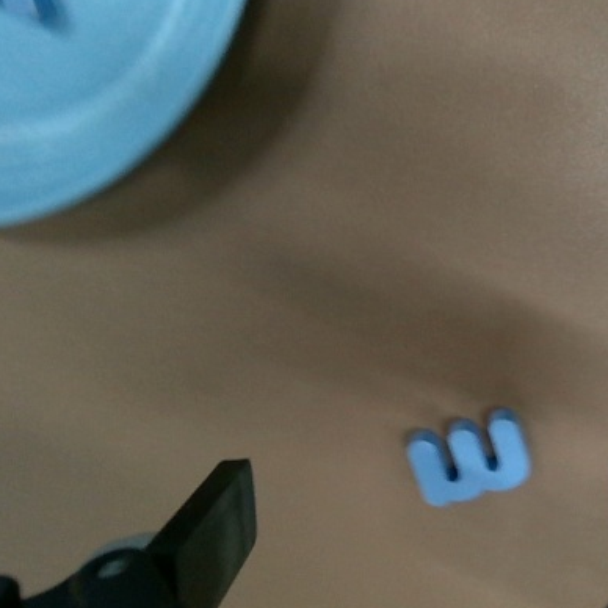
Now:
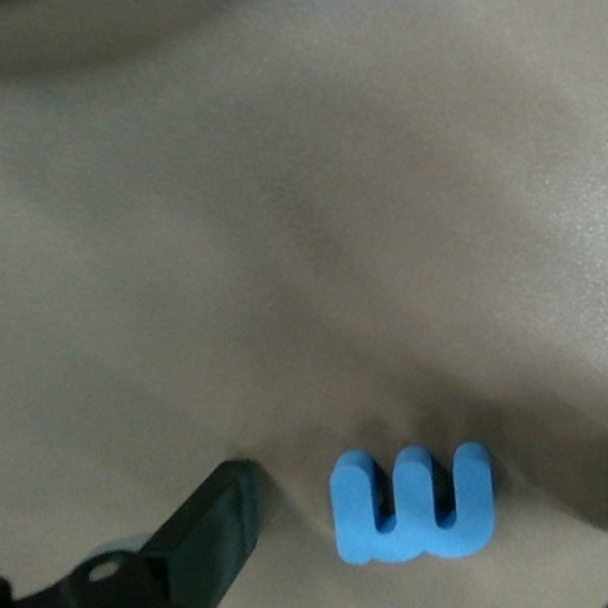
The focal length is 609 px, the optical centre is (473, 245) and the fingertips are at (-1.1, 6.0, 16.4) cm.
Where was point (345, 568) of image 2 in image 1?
[434, 510]
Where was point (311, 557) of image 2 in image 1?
[407, 506]
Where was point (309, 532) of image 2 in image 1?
[400, 490]
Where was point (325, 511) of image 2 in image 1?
[408, 474]
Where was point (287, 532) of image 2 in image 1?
[386, 492]
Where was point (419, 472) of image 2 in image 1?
[466, 437]
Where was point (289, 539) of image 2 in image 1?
[389, 497]
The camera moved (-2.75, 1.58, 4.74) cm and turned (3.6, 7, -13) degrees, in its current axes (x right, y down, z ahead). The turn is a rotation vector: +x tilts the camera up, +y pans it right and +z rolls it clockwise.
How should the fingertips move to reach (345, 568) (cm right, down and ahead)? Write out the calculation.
In image 1: (434, 510)
Lens distortion: small
Without the rotation = (434, 510) rotated by (-3.6, -7, 13) degrees = (290, 538)
Shift in x = 290 - 345 = -55 px
Pixels from centre = 290 - 473 = -183 px
Depth = (focal length * move right - pixels from centre * move ahead) / shift = (609 * (-2.75) - (-183) * 4.74) / (-55) = (-1674.75 - (-867.42)) / (-55) = -807.33 / (-55) = 14.7 cm
Right of the camera = (x - centre x) * depth / focal length = (345 - 473) * 14.7 / 609 = -3.1 cm
Down from the camera = (y - centre y) * depth / focal length = (568 - 245) * 14.7 / 609 = 7.8 cm
Offset = (right, down, depth) - fingertips = (-3.1, 7.8, 14.7) - (-1.1, 6.0, 16.4) = (-2.0, 1.8, -1.7) cm
Is that point where the fingertips would close? maybe
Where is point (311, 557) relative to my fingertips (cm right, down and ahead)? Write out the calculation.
In image 1: (407, 506)
Lens distortion: small
Without the rotation = (407, 506) rotated by (-3.6, -7, 13) degrees = (262, 529)
Shift in x = 262 - 311 = -49 px
Pixels from centre = 262 - 473 = -211 px
Depth = (focal length * move right - pixels from centre * move ahead) / shift = (609 * (-2.75) - (-211) * 4.74) / (-49) = (-1674.75 - (-1000.14)) / (-49) = -674.61 / (-49) = 13.8 cm
Right of the camera = (x - centre x) * depth / focal length = (311 - 473) * 13.8 / 609 = -3.7 cm
Down from the camera = (y - centre y) * depth / focal length = (557 - 245) * 13.8 / 609 = 7.1 cm
Offset = (right, down, depth) - fingertips = (-3.7, 7.1, 13.8) - (-1.1, 6.0, 16.4) = (-2.6, 1.1, -2.6) cm
Is that point where the fingertips would close? maybe
